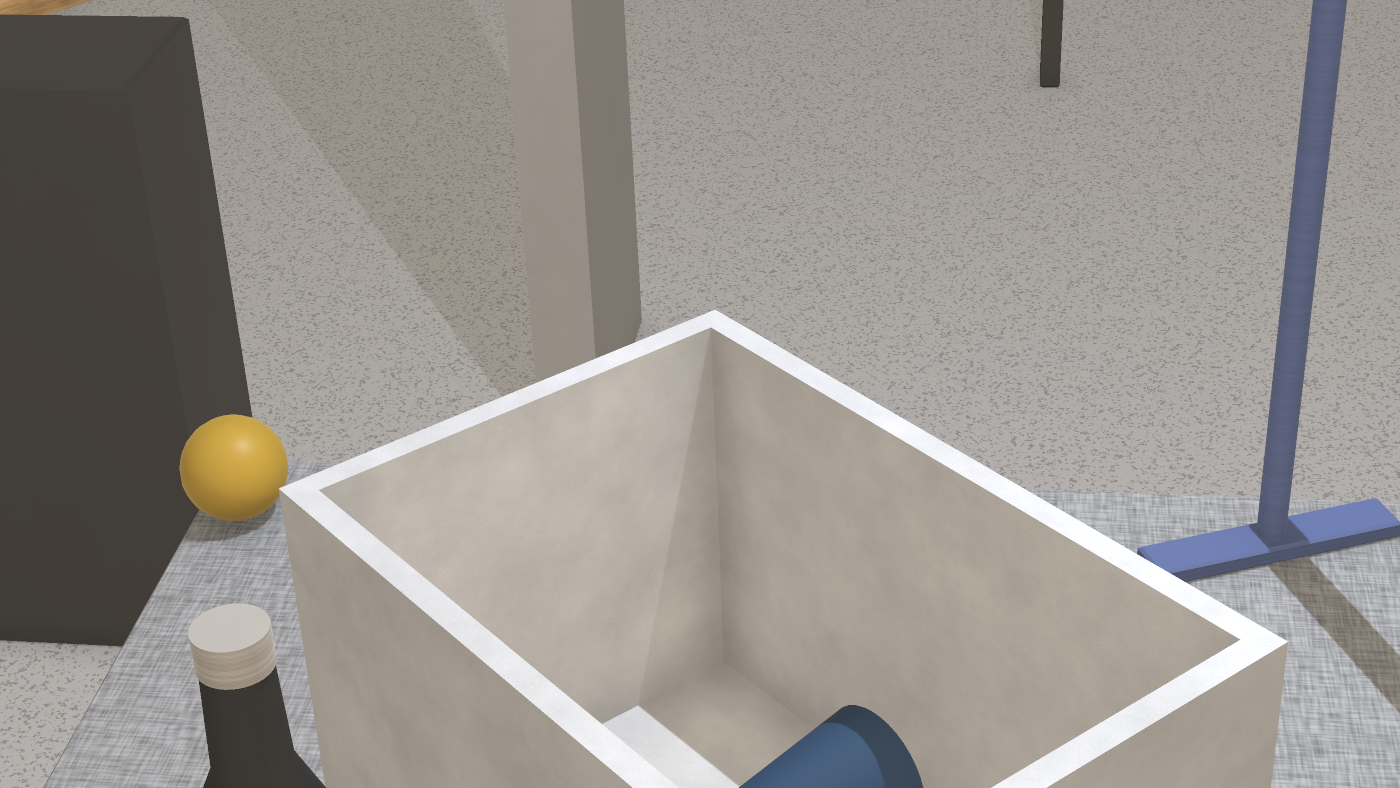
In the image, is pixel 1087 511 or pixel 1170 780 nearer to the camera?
pixel 1170 780

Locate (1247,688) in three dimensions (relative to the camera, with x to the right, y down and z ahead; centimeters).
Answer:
(22.4, 12.0, 93.5)

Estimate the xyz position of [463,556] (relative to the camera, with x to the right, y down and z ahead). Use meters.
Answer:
(-0.118, 0.081, 1.140)

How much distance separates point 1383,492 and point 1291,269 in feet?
4.839

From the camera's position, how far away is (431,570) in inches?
44.51

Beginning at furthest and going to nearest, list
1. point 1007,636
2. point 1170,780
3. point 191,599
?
1. point 191,599
2. point 1007,636
3. point 1170,780

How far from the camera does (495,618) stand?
3.842 ft

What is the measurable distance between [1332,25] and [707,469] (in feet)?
1.320

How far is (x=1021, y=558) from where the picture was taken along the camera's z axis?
1043 millimetres

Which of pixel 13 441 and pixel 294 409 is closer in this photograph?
pixel 13 441

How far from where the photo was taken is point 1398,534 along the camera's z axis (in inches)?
54.34

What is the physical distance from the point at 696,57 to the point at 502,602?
2.774 m

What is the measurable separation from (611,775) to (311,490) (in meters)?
0.252

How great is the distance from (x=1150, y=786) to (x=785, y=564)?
1.075 ft

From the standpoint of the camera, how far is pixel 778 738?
1237 millimetres

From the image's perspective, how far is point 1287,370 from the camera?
130.3 centimetres

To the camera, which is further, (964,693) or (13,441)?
(13,441)

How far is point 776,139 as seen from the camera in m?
3.563

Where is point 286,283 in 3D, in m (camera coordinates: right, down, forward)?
(-0.580, -0.155, 3.209)

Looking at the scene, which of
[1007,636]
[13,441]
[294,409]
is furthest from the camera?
[294,409]

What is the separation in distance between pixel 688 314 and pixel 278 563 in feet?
5.633

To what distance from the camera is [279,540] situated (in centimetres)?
142.4

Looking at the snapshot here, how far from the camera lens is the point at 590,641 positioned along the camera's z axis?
1.222m
